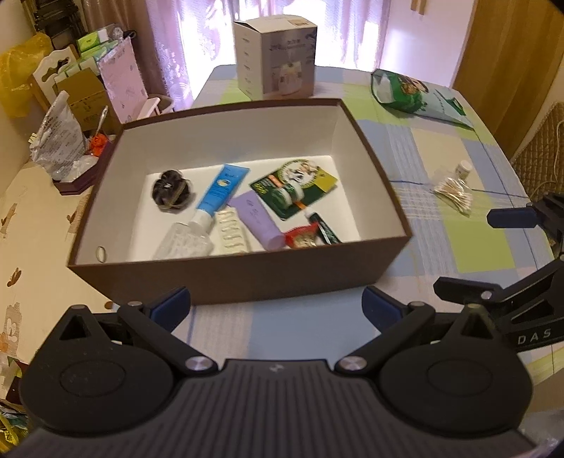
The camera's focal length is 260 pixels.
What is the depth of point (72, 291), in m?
0.592
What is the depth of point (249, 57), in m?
0.467
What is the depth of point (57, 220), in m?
0.737
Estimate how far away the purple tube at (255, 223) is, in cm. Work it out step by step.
True size ≈ 3.3 cm
Opposite edges: (249, 229), (268, 214)
Size in the image = sqrt((268 - 249)^2 + (229 - 214)^2) = 24 px
Depth = focal length * true size / size in the image = 260 * 3.3 / 24 = 35.8 cm
